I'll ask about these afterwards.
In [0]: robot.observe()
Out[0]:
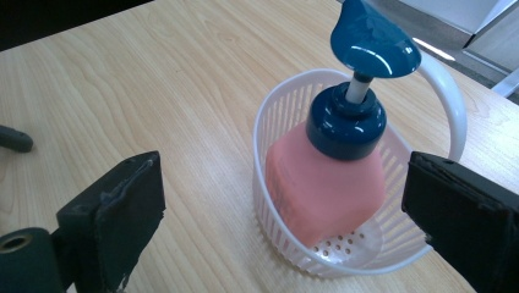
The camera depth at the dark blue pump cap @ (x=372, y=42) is 102 mm.
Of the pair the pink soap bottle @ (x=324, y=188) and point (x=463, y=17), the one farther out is point (x=463, y=17).
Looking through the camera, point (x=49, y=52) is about 360 mm away.
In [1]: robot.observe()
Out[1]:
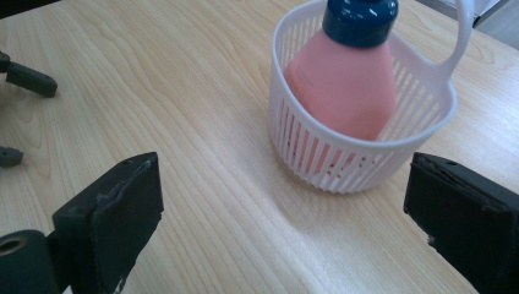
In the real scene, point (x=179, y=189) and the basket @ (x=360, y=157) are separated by 148 mm, point to point.
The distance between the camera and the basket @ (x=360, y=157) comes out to 153 mm.
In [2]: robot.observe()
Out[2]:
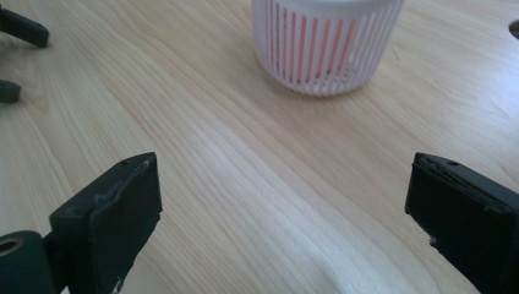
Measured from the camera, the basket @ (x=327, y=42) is 177 mm away.
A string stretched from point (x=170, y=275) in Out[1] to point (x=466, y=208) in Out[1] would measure 183 mm.
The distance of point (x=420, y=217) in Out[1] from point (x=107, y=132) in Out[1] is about 266 mm.
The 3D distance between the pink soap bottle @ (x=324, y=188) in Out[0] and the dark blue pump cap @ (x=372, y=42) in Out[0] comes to 77 mm.
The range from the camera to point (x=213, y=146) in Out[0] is 276 mm.
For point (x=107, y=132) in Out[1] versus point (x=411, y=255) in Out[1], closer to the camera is point (x=411, y=255) in Out[1].
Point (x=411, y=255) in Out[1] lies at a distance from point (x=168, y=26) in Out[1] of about 372 mm.
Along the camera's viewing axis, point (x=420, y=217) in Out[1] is 86 mm out.
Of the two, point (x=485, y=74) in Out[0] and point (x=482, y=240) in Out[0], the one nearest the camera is point (x=482, y=240) in Out[0].
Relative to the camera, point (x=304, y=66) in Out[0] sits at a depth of 347 mm.
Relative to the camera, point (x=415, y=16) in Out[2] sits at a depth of 295 mm.
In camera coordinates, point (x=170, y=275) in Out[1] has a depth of 188 mm.
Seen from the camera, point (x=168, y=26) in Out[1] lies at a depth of 354 mm.
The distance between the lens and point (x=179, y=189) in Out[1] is 225 mm.
